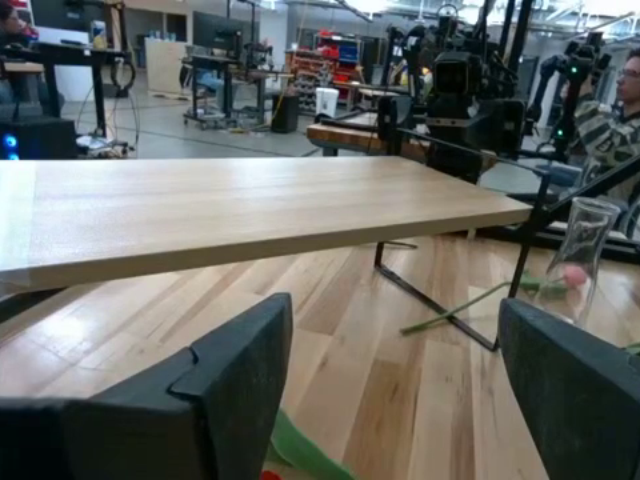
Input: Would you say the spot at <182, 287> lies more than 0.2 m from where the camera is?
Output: yes
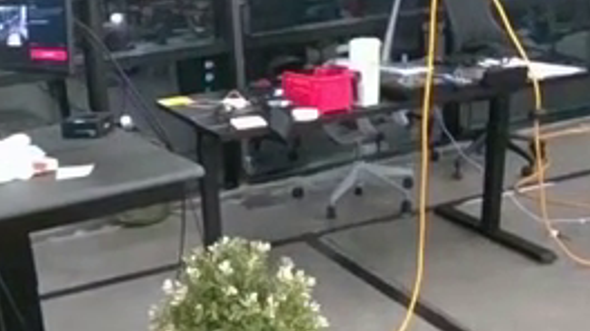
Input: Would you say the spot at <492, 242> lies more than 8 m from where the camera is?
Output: no
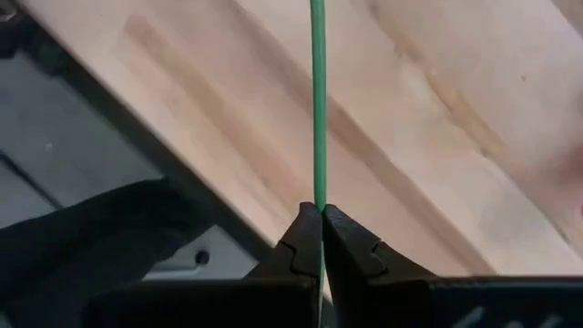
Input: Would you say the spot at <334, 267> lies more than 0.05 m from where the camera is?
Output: yes
